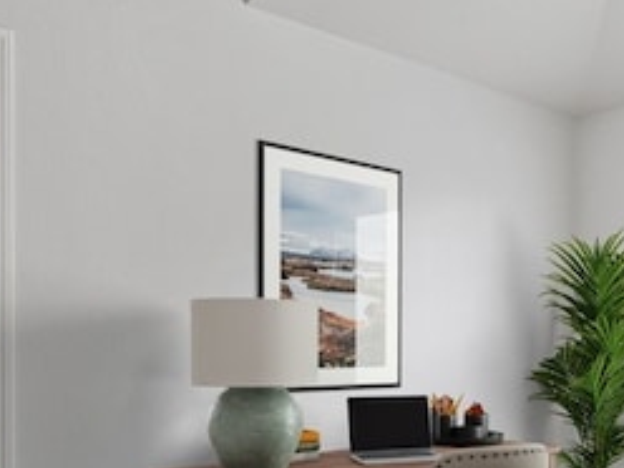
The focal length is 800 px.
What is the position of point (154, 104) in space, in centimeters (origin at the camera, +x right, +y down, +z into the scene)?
(-55, -46, 324)

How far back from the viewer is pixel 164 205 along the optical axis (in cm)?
323

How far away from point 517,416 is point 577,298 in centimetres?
76

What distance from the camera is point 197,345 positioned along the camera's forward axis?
9.38ft

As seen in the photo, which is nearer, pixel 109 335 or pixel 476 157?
pixel 109 335

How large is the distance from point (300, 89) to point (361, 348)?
46.2 inches

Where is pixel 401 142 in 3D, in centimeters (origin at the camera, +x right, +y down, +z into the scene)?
(45, -44, 398)

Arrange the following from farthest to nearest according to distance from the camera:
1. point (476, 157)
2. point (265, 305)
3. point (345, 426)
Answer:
point (476, 157)
point (345, 426)
point (265, 305)

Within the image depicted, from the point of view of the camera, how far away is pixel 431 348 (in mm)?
3995

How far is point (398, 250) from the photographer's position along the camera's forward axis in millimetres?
3903

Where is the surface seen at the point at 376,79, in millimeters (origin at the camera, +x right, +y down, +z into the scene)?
(324, -718, 3915)

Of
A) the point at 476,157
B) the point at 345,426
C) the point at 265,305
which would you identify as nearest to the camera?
the point at 265,305

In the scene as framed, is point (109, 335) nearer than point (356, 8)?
Yes

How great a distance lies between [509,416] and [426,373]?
68 cm

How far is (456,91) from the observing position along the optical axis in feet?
13.9

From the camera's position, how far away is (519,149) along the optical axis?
14.8ft

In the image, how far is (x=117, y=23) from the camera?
3.20 meters

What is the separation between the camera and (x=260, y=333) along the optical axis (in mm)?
2780

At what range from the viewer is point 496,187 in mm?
4358

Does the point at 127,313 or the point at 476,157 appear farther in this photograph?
the point at 476,157

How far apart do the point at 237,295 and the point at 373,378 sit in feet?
2.63

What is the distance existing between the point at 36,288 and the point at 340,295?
1.27 metres

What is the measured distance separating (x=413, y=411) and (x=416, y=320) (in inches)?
24.5
